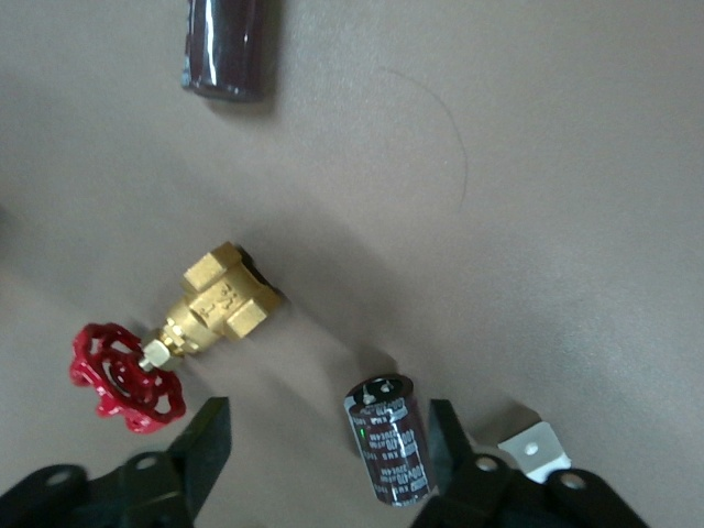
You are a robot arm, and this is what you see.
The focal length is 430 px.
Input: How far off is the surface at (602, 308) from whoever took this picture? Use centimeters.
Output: 18.1 centimeters.
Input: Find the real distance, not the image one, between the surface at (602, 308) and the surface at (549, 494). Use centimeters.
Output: 10.7 centimeters.
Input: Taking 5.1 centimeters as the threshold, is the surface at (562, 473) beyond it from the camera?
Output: Yes.
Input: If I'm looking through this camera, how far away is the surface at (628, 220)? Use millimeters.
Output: 173 millimeters.
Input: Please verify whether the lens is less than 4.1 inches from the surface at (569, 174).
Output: No.
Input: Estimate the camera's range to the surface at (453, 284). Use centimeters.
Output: 18.2 centimeters.
